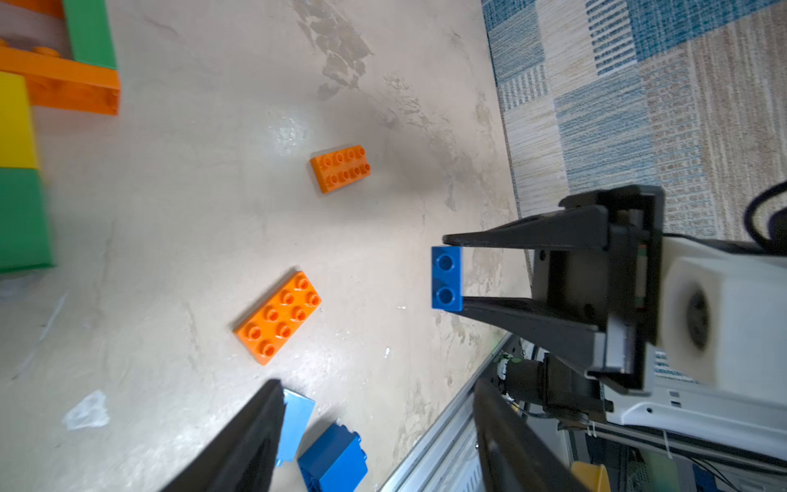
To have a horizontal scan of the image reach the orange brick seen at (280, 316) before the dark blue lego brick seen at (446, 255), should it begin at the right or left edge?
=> left
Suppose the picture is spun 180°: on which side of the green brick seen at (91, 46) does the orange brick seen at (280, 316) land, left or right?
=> left
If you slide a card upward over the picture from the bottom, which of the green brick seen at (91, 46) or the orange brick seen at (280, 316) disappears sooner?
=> the orange brick
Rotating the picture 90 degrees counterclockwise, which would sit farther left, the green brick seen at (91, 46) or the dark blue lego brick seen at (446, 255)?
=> the green brick
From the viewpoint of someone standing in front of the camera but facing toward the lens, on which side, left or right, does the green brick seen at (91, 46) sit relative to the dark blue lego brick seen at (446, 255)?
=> right
